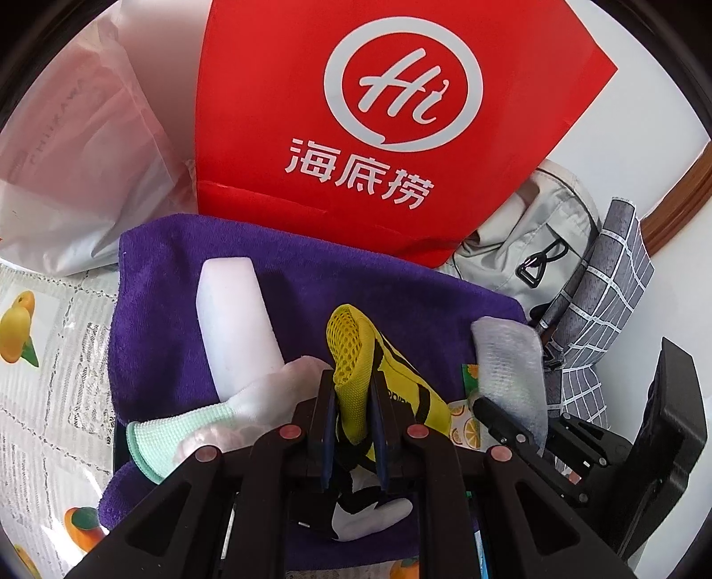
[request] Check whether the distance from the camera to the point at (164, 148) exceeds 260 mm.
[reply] nope
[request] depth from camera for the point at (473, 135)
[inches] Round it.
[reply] 5 in
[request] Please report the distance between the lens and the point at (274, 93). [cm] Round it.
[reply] 11 cm
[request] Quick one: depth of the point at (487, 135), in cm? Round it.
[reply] 13 cm
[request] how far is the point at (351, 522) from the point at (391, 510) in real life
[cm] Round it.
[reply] 3 cm
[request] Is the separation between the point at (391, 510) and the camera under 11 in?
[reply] yep
